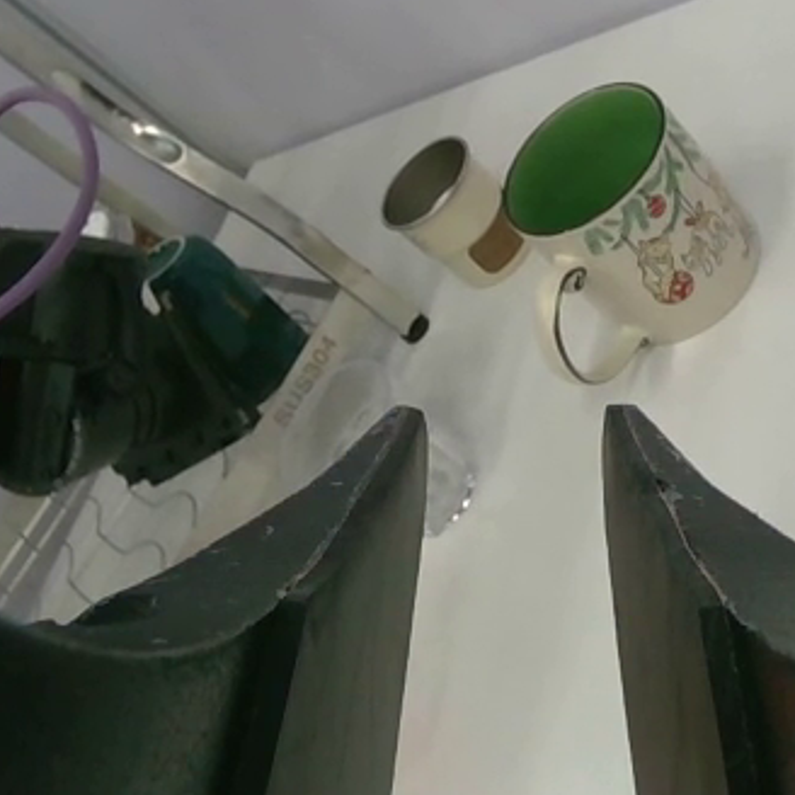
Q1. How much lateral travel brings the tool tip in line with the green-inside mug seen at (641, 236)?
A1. right 0.06 meters

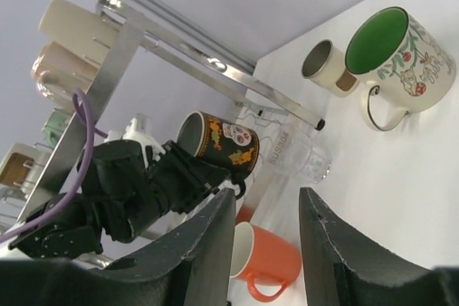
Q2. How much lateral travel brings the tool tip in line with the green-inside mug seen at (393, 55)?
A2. right 0.14 meters

